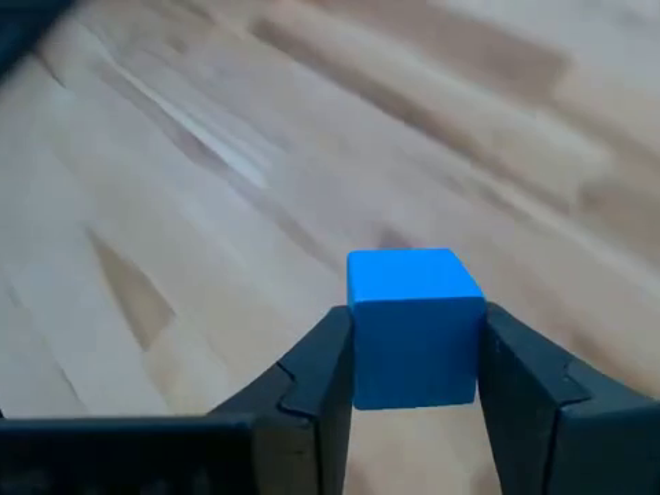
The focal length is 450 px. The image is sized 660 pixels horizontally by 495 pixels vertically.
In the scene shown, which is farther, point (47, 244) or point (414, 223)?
point (47, 244)

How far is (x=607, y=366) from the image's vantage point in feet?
0.62

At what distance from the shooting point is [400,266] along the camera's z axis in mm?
115

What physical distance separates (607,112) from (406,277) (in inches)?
7.46

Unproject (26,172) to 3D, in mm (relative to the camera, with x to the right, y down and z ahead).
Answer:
(-259, -64, 404)

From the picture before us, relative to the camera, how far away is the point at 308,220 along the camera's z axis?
10.72 inches

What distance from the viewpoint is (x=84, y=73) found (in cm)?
42.3

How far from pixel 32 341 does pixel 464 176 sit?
1.026 feet

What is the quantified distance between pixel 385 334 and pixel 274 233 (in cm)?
18.8

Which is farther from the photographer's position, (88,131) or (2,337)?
(88,131)

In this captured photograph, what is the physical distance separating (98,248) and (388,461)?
25.2 cm

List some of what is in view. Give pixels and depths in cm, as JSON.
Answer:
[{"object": "blue cube", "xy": [413, 323], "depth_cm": 9.8}]

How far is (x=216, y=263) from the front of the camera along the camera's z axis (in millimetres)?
288

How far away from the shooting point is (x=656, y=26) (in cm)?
22.8

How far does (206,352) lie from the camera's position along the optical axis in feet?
0.88

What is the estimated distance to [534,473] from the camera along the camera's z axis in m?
0.06

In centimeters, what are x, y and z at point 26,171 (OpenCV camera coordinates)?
(-25.9, -6.6, 40.5)

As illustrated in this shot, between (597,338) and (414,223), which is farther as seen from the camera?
(414,223)
